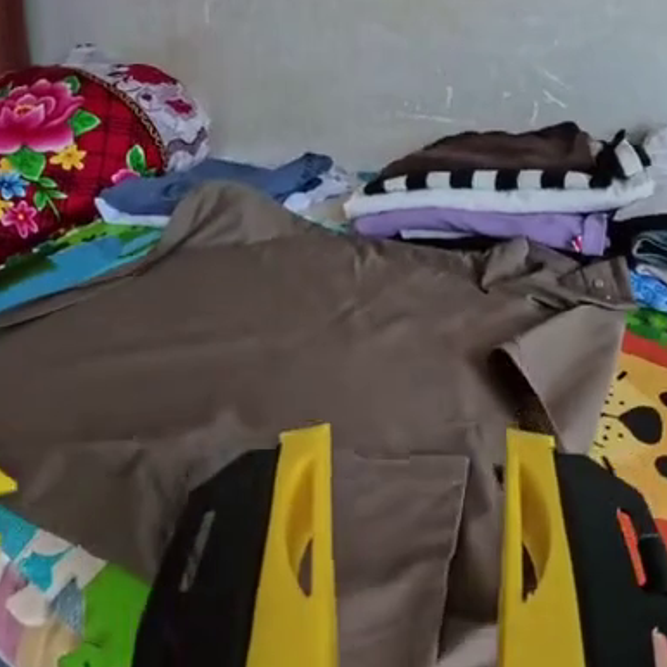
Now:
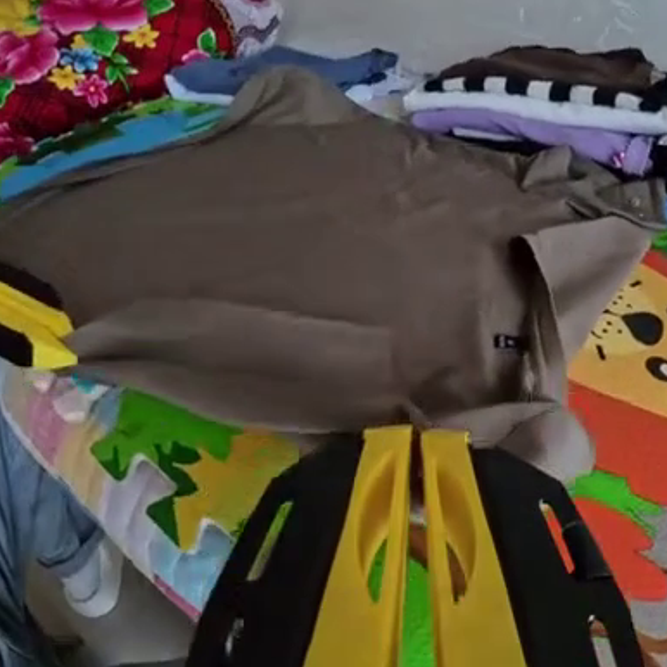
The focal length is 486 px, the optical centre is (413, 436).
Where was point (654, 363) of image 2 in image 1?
[663, 464]
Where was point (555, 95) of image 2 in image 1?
[501, 184]
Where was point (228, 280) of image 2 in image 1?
[187, 436]
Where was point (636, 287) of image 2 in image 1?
[623, 379]
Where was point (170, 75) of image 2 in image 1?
[100, 197]
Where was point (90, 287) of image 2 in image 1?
[32, 445]
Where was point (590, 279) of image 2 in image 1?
[579, 382]
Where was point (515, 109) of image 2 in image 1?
[462, 203]
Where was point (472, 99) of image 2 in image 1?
[416, 198]
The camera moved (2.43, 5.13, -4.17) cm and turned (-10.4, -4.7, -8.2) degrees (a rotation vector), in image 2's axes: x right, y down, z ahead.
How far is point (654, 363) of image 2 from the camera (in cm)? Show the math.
Match in image 1: (663, 464)
Lens distortion: too large to triangulate
Estimated depth ≈ 38.9 cm
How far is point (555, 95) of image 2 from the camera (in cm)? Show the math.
Match in image 1: (501, 184)
Lens distortion: too large to triangulate
Estimated depth ≈ 56.0 cm
